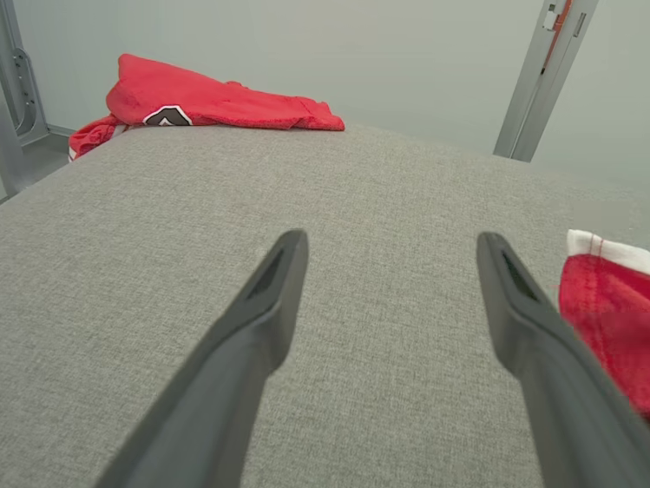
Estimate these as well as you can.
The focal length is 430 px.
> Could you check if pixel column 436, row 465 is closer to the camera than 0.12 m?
No
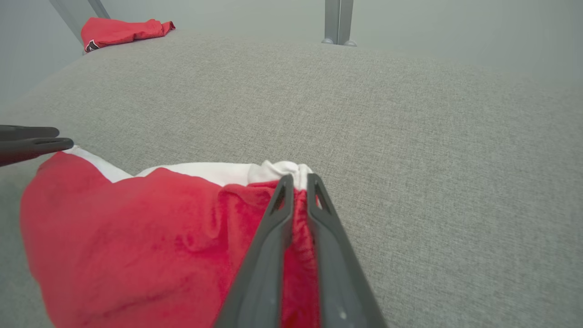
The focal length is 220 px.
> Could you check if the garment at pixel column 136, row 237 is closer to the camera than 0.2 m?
Yes
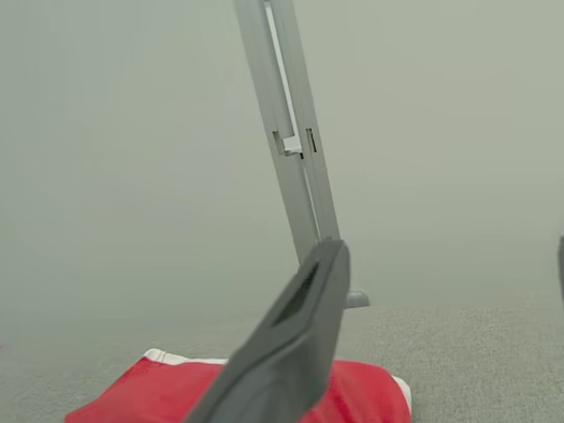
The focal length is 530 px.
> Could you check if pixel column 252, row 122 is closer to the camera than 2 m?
Yes
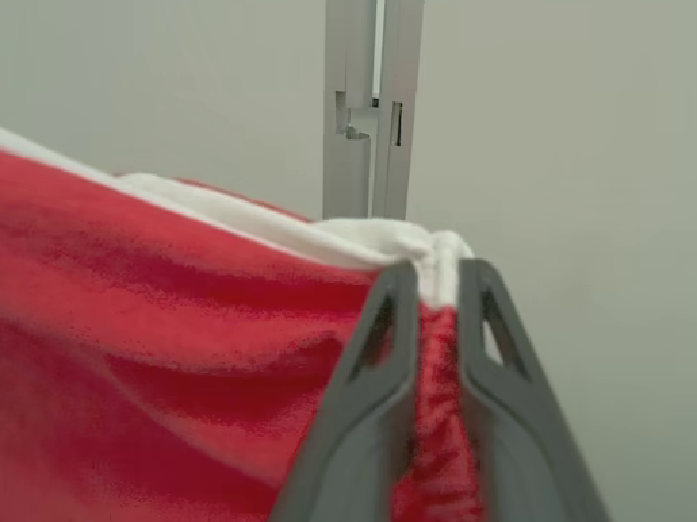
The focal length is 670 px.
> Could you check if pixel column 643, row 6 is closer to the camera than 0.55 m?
Yes
